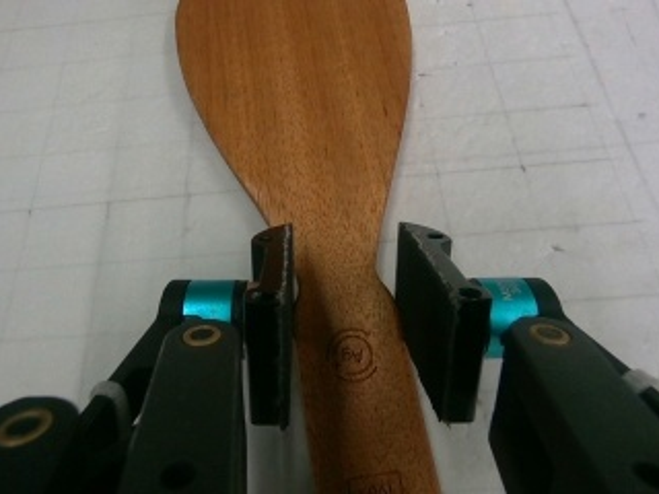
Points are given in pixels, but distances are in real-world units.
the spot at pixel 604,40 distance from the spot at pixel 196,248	5.6 inches
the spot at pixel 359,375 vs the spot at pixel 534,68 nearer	the spot at pixel 359,375
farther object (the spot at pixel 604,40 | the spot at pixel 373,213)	the spot at pixel 604,40
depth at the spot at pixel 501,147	5.2 inches
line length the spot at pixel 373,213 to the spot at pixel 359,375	1.4 inches
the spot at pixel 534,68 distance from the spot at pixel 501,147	1.3 inches
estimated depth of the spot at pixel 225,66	5.1 inches
